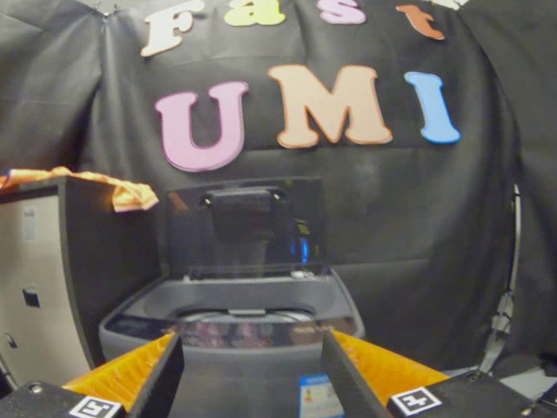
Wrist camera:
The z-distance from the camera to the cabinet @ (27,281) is 27.3 cm.
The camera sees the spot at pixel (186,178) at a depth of 81.7 cm.
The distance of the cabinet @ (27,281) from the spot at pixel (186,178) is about 59.3 cm.
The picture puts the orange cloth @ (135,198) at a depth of 43.1 cm.
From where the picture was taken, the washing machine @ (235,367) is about 26.3 cm away.
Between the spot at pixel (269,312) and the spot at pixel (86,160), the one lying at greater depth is the spot at pixel (86,160).
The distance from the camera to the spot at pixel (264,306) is 51.8 cm.
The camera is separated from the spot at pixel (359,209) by 77.8 cm.
